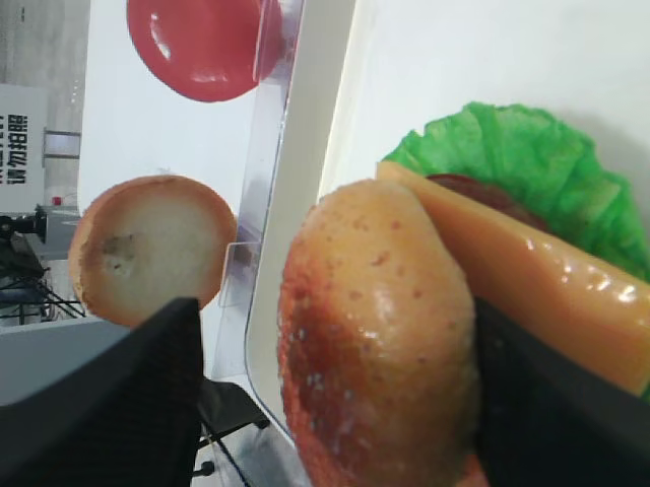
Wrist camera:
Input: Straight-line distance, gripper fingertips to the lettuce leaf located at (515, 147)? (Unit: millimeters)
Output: 85mm
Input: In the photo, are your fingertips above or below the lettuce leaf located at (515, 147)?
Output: below
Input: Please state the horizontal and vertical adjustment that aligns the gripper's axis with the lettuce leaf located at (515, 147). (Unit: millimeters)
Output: 60mm right, then 34mm up
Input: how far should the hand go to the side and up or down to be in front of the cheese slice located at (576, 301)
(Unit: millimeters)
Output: 56mm right, then 11mm up
